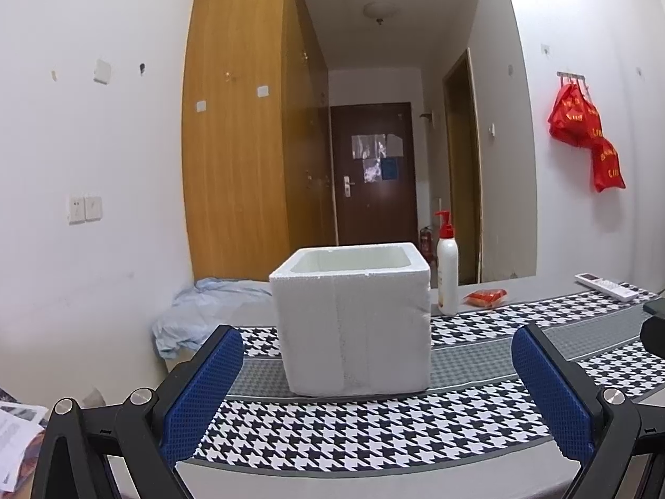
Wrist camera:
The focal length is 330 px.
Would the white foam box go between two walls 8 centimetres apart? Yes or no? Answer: No
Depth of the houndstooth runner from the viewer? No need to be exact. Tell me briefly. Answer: Estimated at 31 centimetres.
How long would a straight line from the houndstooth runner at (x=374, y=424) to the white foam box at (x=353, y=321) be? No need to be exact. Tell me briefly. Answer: Close to 12 centimetres.
